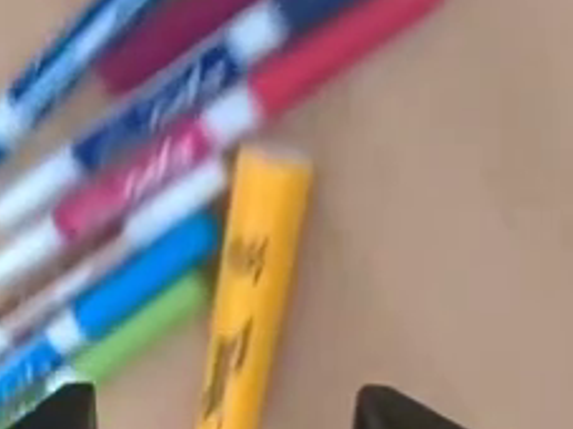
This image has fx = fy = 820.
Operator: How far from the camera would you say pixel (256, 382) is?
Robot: Approximately 0.229 meters.
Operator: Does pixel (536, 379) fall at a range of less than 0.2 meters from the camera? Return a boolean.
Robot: False
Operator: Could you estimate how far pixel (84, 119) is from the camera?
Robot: Approximately 0.223 meters.
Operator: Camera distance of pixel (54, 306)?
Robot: Approximately 0.230 meters.
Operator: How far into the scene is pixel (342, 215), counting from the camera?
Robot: Approximately 0.229 meters.
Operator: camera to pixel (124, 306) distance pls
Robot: Approximately 0.228 meters.
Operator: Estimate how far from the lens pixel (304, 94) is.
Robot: Approximately 0.216 meters.
